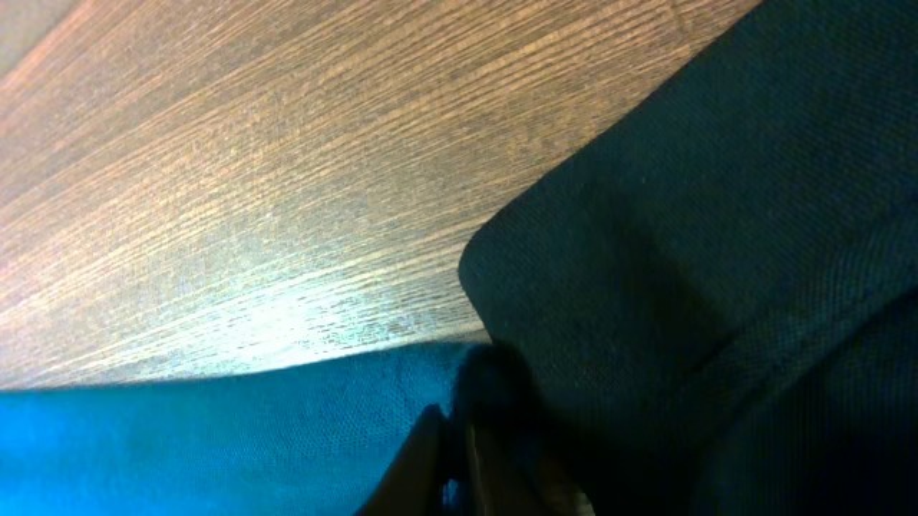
Query: I need the offset from my fingertips to the blue cloth at (268, 443) along my own left/right, up/down and forward/back axes. (Unit: inches) Just the number. Positive means right and down and forward.
Result: (-2.4, 1.9, 1.6)
Query: The fabric at (693, 263) — left of the gripper or not? True or false?
Result: False.
Query: Estimate how much forward motion is left before the fingertips draw even with the fabric at (693, 263). (Unit: inches) Just the number.
Result: 0.7
